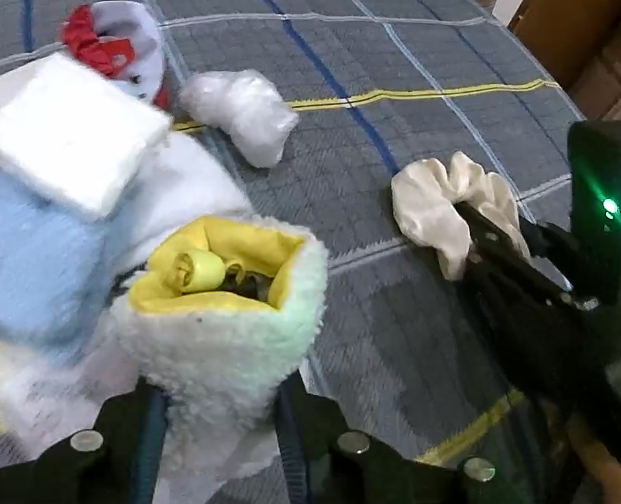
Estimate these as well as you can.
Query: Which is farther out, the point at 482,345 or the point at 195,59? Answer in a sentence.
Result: Between the point at 482,345 and the point at 195,59, the more distant from the lens is the point at 195,59.
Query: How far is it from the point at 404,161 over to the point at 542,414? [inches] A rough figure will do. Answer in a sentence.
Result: The real-world distance between the point at 404,161 and the point at 542,414 is approximately 7 inches.
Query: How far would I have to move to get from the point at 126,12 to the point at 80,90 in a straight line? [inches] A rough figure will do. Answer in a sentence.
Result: The straight-line distance between the point at 126,12 and the point at 80,90 is 4 inches.
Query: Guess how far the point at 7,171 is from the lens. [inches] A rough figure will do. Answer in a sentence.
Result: The distance from the camera to the point at 7,171 is 5 inches.
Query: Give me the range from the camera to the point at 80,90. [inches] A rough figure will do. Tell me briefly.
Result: The camera depth at the point at 80,90 is 5 inches.
